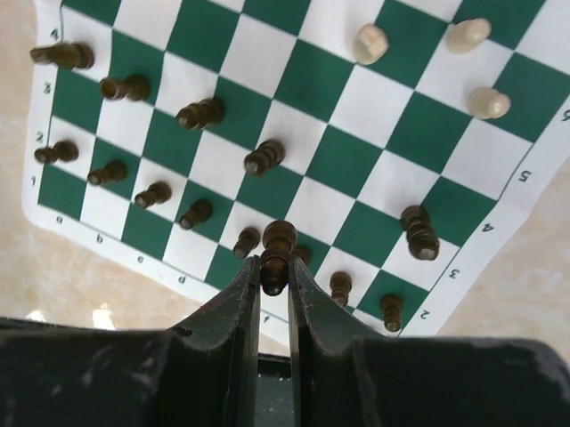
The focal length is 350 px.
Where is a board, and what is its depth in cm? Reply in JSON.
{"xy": [380, 138], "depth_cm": 21.0}
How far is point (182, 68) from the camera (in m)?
0.220
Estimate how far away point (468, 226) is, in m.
0.218
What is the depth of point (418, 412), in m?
0.030
